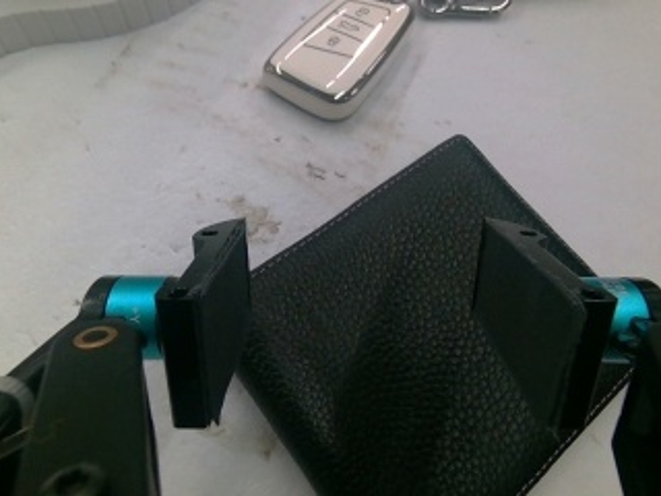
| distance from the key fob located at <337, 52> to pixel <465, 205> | 81 millimetres |
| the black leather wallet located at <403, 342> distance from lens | 134 millimetres |
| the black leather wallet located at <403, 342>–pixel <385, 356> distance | 7 millimetres |
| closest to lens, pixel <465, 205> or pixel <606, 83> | pixel <465, 205> |
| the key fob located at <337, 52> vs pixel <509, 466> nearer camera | pixel <509, 466> |
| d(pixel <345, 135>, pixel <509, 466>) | 128 millimetres |
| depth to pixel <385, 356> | 132 millimetres |
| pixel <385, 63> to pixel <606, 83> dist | 106 millimetres |
